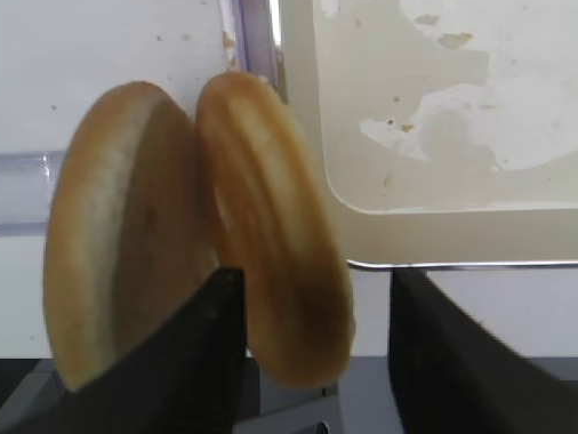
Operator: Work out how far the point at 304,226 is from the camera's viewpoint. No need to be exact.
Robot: 127 millimeters
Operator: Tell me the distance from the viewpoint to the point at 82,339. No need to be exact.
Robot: 128 millimeters
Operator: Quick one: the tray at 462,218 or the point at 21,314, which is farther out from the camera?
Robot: the point at 21,314
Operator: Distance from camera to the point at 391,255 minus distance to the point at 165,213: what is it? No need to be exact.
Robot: 44 millimeters
